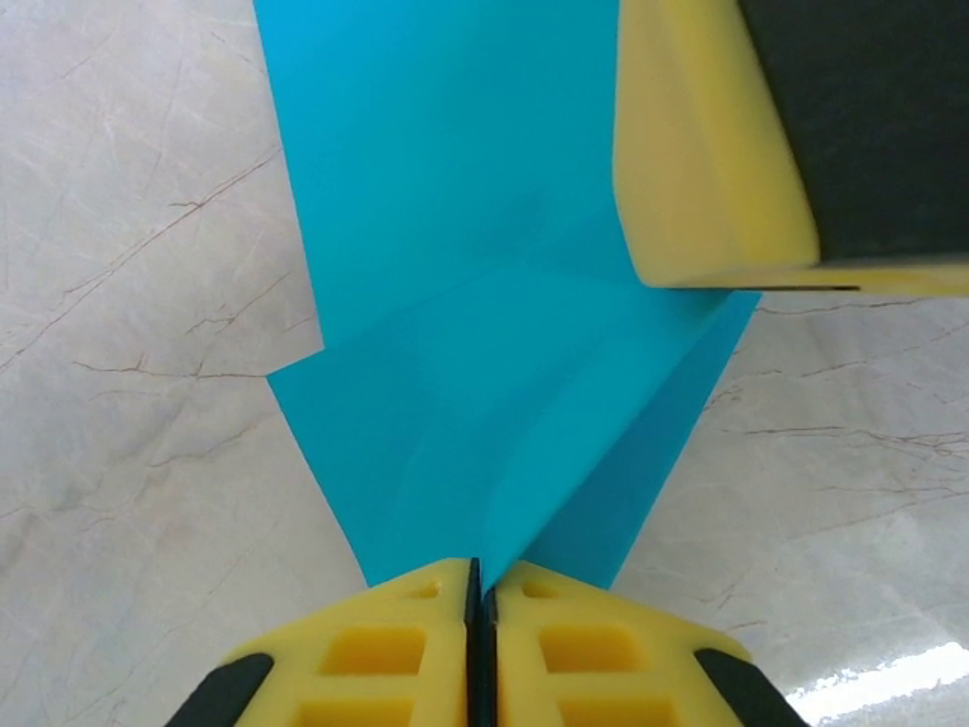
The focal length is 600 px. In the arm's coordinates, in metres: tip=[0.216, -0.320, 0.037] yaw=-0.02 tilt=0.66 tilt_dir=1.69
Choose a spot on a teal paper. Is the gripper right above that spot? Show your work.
Teal paper: pixel (500, 402)
Spot straight below the gripper: (492, 571)
Gap right in the image ≈ 0.002 m
Gap up in the image ≈ 0.032 m
Image right, in the arm's axes = (cos(yaw), sin(yaw)) = (cos(-0.02), sin(-0.02)) = (1.000, -0.020)
Image up, in the arm's axes = (-sin(yaw), cos(yaw)) = (0.020, 1.000)
Move = gap right × image right + gap up × image up = 0.002 × (1.000, -0.020) + 0.032 × (0.020, 1.000) = (0.003, 0.032) m
New position = tip + move = (0.216, -0.320) + (0.003, 0.032) = (0.219, -0.288) m
Distance to move = √(0.003² + 0.032²) = 0.032 m
Lined up (within 0.02 m)? 0.032 ≥ 0.02, so no
